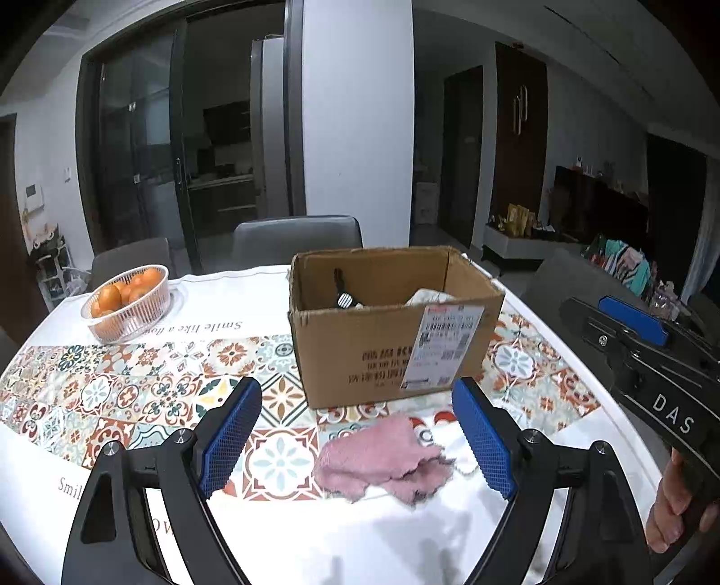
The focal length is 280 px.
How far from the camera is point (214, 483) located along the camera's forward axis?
6.4 centimetres

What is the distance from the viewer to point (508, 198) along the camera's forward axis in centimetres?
222.6

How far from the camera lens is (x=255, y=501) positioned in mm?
219

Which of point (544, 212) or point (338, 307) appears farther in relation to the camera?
point (544, 212)

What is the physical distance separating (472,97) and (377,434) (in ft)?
10.438

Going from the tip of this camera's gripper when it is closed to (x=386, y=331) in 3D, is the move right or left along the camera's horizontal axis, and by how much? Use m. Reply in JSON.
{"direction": "right", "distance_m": 0.029}

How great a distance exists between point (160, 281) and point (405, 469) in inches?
24.29

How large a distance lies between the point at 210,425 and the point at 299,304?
10.01 inches

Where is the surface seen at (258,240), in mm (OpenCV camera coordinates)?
(-268, -180, 708)

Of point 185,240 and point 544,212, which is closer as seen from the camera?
point 185,240

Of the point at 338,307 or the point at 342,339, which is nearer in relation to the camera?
the point at 342,339

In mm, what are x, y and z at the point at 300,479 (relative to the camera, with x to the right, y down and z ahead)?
(-59, 183, 246)

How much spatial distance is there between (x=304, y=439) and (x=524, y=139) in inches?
113.02

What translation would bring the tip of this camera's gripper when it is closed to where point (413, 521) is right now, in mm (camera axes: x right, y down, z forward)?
(55, 174, 74)

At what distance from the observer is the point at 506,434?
0.074 m

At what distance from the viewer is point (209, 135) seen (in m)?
2.653

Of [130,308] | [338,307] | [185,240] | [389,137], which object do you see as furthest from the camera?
[185,240]

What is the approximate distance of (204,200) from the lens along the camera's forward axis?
287.2cm

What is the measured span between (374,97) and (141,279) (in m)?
1.309

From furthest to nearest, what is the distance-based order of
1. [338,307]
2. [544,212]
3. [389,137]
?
[544,212], [389,137], [338,307]

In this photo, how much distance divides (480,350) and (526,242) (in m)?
2.289

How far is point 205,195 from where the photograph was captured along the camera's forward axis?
2843mm

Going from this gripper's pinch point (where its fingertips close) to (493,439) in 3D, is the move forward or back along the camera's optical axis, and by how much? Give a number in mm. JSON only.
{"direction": "back", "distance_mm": 57}

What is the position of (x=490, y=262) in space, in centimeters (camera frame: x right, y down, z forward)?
(130.4, -42.8, 244.8)

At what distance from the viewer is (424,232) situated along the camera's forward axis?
329.0cm

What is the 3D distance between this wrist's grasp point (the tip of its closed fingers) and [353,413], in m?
0.218

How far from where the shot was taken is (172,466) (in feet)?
0.185
